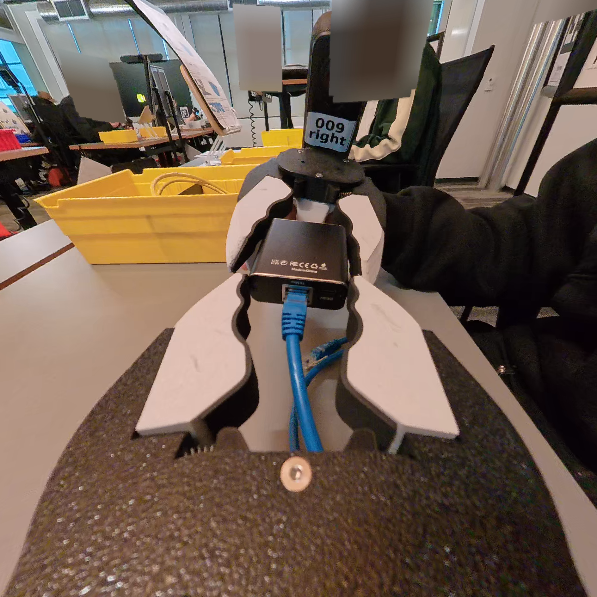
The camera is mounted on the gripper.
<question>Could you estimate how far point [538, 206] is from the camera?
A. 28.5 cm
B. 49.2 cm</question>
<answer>A</answer>
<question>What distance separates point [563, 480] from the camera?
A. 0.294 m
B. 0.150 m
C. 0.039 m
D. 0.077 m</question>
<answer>B</answer>
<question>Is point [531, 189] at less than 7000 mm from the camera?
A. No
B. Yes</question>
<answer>B</answer>
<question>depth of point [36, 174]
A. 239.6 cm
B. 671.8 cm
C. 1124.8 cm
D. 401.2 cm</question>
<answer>D</answer>
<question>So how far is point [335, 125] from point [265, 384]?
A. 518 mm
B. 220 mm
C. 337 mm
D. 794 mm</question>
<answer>B</answer>
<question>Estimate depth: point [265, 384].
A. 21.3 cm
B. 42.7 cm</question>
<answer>A</answer>
